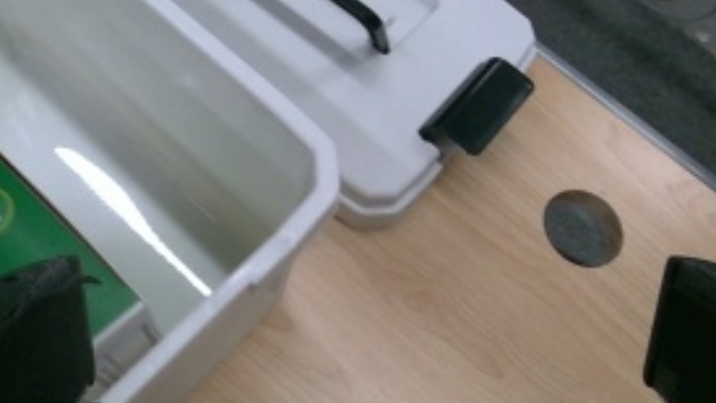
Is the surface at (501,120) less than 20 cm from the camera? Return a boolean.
false
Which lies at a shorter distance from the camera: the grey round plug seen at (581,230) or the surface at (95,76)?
the surface at (95,76)
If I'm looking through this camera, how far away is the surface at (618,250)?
approx. 33.7 cm
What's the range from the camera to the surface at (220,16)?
approx. 32.0 cm
